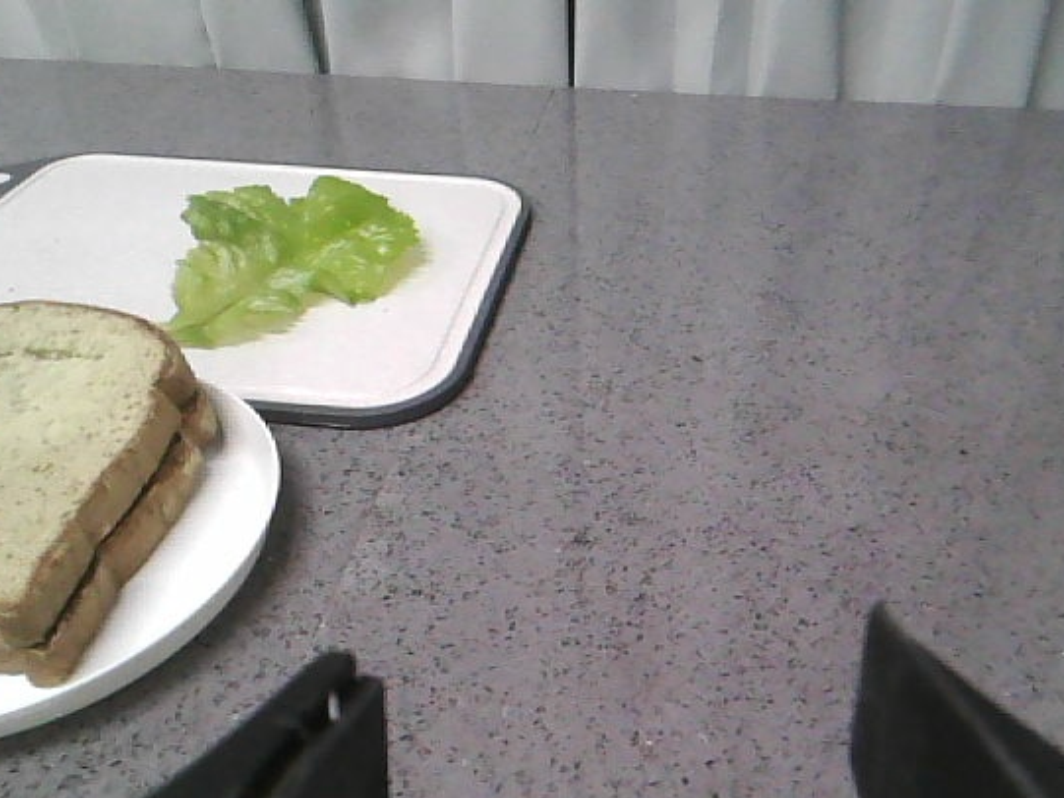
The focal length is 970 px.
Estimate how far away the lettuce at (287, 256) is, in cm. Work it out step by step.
Actual size ≈ 12.2 cm
Edges: (175, 275), (419, 235)
Apparent size = √((419 - 175)² + (275 - 235)²) = 247 px
Depth = focal length · actual size / apparent size = 970 · 12.2 / 247 = 47.9 cm
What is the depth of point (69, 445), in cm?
32.1
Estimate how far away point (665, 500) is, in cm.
38.7
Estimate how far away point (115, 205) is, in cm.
56.9
